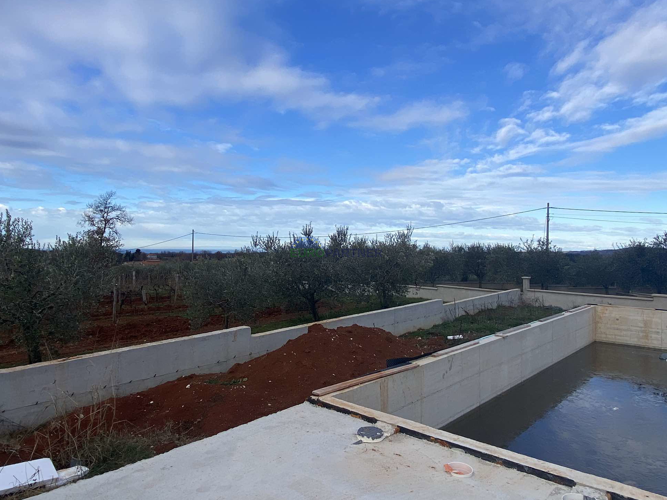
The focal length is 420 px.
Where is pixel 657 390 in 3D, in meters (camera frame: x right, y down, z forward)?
(9.42, 4.09, 12.02)

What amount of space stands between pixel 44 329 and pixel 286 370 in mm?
5322

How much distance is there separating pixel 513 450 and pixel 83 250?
40.1ft

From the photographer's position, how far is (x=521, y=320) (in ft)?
54.7

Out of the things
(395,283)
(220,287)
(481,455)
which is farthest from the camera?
(395,283)

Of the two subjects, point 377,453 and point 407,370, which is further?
point 407,370

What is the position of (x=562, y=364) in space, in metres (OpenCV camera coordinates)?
(8.33, 4.17, 15.10)

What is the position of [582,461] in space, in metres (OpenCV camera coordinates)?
(4.72, 4.01, 7.87)

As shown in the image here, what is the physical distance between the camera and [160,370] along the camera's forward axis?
28.6 ft

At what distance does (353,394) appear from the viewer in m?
6.82

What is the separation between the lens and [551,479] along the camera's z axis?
3767mm

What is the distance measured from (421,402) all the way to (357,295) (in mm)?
7890

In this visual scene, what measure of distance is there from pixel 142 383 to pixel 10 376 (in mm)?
2242

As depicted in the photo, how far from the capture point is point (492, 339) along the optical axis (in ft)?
38.0

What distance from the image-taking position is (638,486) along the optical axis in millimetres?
7098

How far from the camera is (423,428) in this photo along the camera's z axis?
4895mm

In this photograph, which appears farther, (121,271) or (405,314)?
(121,271)

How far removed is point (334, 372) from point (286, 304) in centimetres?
845

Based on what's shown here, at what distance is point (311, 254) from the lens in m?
15.2

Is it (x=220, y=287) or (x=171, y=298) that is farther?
(x=171, y=298)

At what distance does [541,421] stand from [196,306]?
1016cm

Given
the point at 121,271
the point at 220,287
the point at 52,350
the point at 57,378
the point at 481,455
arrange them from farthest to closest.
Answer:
1. the point at 121,271
2. the point at 220,287
3. the point at 52,350
4. the point at 57,378
5. the point at 481,455

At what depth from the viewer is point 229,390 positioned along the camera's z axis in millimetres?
7607
